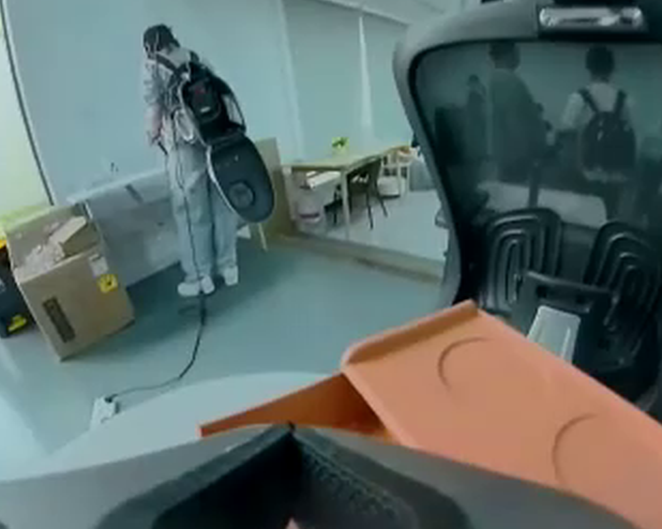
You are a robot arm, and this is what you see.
nearest to cam (pixel x=217, y=13|pixel x=61, y=277) = pixel x=61, y=277
closer one (pixel x=476, y=315, pixel x=106, y=354) = pixel x=476, y=315
dist pixel x=106, y=354 to pixel x=241, y=159 (centimeters) = 131
viewer distance to pixel x=380, y=153 (centimeters) = 343
pixel x=61, y=180 distance from lens (centimeters) = 176
